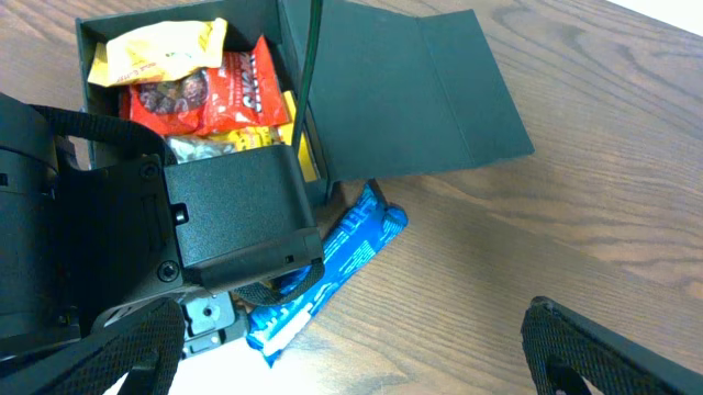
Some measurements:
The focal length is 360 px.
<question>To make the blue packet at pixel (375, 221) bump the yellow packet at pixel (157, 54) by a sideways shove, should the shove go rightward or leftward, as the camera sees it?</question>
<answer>Leftward</answer>
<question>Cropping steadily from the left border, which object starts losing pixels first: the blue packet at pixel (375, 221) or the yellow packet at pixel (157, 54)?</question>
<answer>The yellow packet</answer>
